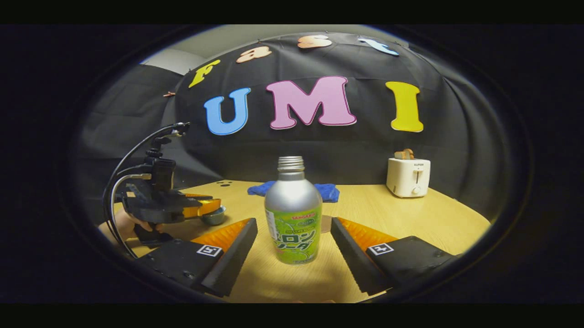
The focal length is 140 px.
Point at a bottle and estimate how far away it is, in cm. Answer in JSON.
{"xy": [293, 203], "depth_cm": 13.4}
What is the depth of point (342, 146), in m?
0.543
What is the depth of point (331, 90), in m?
0.452
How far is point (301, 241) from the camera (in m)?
0.146
